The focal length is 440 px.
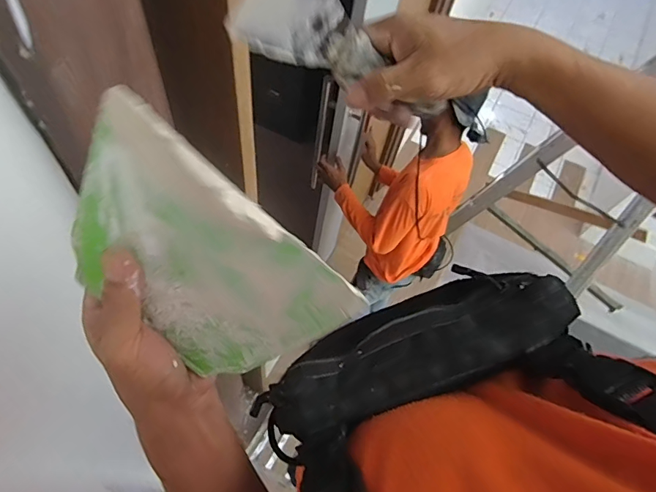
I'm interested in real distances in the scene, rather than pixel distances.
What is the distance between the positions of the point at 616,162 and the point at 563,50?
10.9 cm

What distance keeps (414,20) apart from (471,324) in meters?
0.22

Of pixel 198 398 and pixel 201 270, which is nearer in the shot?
pixel 201 270

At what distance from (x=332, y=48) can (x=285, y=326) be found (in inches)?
8.31

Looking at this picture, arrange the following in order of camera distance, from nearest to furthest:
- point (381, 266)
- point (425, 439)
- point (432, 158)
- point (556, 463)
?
point (556, 463) → point (425, 439) → point (432, 158) → point (381, 266)

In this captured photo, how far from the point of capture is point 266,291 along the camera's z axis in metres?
0.25

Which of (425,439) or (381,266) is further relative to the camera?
(381,266)

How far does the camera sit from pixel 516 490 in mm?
223

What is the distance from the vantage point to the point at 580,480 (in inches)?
8.59

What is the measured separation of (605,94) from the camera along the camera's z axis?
13.56 inches

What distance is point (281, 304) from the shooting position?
25.5 centimetres

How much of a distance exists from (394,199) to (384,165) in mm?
538

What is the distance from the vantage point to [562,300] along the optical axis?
12.89 inches

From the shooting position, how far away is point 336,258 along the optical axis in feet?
9.01

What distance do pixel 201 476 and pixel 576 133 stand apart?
15.54 inches

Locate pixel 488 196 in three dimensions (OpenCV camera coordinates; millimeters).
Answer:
(811, -252, 2360)

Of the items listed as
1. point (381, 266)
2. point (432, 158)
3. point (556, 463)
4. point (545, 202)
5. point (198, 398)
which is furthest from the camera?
point (545, 202)

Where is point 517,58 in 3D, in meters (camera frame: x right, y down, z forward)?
(0.135, -0.135, 0.335)

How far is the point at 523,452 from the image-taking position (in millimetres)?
244

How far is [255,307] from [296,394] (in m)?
0.11

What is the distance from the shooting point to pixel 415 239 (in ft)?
5.26

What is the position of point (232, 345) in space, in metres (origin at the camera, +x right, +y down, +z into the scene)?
(-0.061, 0.064, 0.278)
